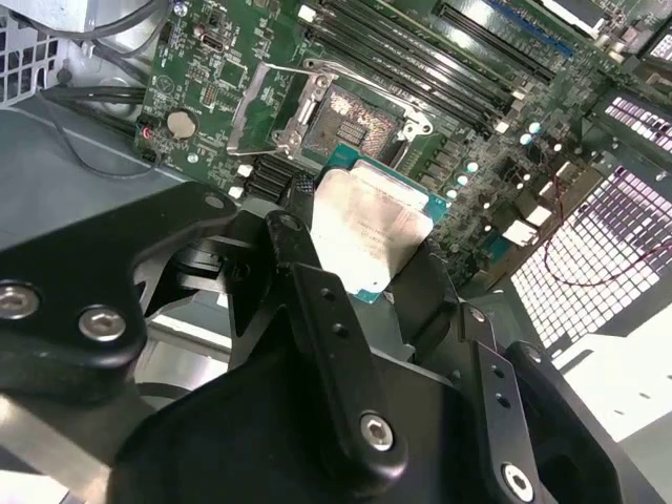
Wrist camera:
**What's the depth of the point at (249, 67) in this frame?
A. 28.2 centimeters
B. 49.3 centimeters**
A.

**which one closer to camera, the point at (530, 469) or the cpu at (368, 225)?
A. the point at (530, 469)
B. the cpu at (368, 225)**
A.

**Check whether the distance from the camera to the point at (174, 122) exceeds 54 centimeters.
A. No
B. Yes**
A.

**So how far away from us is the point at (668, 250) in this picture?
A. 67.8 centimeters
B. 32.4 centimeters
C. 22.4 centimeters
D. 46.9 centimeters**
C.

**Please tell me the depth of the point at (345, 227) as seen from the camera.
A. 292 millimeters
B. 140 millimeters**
B.

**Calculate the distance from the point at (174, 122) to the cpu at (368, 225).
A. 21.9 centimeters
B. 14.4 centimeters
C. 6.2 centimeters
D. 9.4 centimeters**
A.

